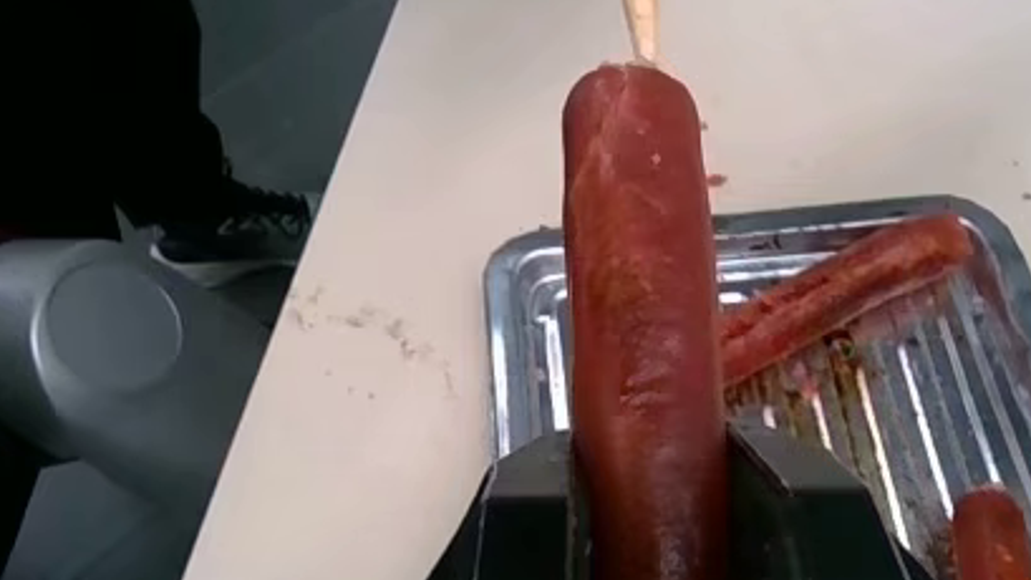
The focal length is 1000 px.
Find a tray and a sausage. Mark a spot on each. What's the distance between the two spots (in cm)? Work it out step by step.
Tray: pixel (949, 394), depth ~ 23.5 cm
Sausage: pixel (908, 255), depth ~ 24.1 cm
Difference across the image ~ 3.4 cm
Depth difference = 24.1 - 23.5 = 0.6 cm
Distance = sqrt(difference across the image**2 + depth difference**2) = sqrt(3.4**2 + 0.6**2) = 3.5 cm
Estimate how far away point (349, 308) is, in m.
0.248
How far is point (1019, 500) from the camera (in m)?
0.220
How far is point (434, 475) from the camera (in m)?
0.225
